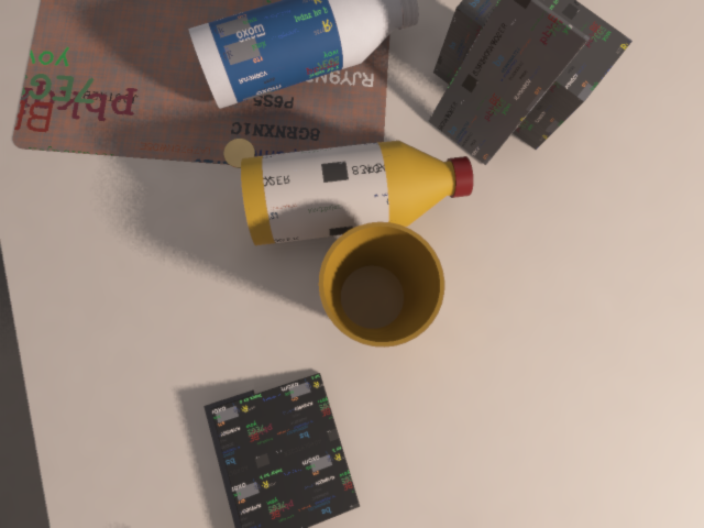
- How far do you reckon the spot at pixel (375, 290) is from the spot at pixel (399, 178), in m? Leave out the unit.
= 0.094
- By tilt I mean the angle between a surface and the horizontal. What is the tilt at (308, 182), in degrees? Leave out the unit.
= 2
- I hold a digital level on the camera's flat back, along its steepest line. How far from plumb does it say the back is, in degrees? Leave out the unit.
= 80
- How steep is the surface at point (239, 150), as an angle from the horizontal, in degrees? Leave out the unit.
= 0
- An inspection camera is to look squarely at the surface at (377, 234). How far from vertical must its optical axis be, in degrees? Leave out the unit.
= 81
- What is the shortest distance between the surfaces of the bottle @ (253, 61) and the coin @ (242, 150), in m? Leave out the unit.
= 0.026
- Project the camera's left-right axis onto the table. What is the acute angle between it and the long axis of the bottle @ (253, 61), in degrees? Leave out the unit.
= 21
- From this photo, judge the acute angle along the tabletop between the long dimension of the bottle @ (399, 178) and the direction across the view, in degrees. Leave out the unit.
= 8
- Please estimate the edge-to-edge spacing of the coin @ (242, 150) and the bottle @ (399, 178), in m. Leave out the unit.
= 0.020
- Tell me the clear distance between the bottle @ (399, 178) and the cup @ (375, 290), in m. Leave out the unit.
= 0.013
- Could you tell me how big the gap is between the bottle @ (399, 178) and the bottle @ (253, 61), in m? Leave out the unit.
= 0.053
